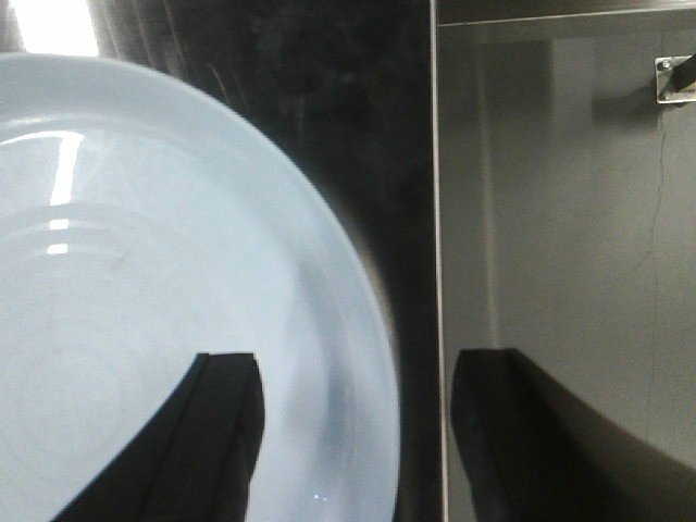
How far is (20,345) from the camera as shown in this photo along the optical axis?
0.156 metres

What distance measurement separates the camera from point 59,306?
156 millimetres

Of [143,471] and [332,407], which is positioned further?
[332,407]

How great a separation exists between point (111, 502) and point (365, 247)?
9.2 cm

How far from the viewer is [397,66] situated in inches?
6.00

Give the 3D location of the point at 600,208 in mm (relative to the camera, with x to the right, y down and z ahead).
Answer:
(442, -61, 953)

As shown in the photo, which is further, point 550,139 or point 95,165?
point 550,139

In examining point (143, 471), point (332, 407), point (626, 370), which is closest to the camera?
point (143, 471)

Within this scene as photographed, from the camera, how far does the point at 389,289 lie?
0.150 m

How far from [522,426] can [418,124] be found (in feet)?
0.290

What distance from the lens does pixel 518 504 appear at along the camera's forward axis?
0.071 m

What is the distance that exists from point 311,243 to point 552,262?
907 millimetres

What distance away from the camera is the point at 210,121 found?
136 mm

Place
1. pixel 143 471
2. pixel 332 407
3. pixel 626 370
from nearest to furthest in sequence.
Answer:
pixel 143 471 → pixel 332 407 → pixel 626 370

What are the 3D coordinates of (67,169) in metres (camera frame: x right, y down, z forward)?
(-0.079, -0.021, 0.154)

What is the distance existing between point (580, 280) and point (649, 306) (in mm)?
120

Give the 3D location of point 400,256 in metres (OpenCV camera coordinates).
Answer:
(0.014, 0.004, 0.149)

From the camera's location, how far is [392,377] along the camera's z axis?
13.0 centimetres

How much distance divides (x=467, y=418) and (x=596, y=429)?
0.072ft

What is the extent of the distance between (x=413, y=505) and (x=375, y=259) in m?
0.067

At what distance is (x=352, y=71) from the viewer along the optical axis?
0.154m

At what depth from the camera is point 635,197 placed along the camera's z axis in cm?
95.3

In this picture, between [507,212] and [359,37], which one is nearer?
[359,37]
